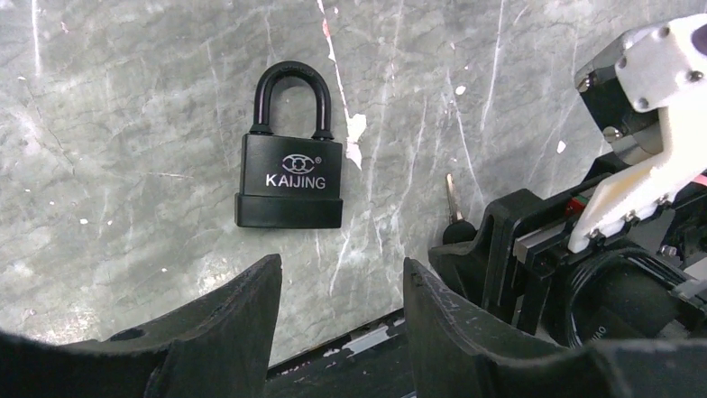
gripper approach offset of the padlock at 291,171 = 6.4 cm.
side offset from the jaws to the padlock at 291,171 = 2.9 cm to the left.
